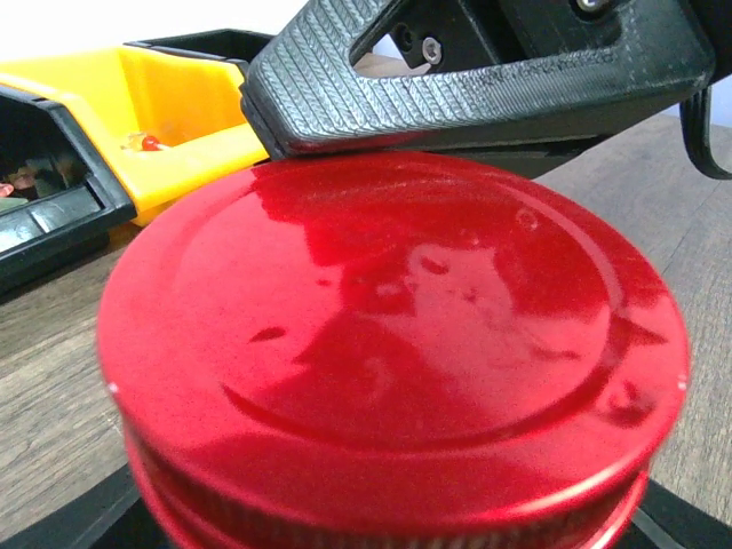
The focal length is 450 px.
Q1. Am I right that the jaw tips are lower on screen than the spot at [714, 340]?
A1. Yes.

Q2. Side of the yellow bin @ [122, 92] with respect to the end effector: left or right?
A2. Left.

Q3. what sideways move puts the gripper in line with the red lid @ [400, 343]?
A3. Right by 0.3 cm.

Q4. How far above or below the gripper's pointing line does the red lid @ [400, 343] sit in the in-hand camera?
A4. Up by 4.4 cm.

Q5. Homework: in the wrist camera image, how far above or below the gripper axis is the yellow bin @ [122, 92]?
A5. Up by 5.6 cm.

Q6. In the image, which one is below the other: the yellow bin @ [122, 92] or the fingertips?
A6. The fingertips.

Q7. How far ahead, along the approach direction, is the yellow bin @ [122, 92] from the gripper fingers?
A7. Approx. 35.8 cm.

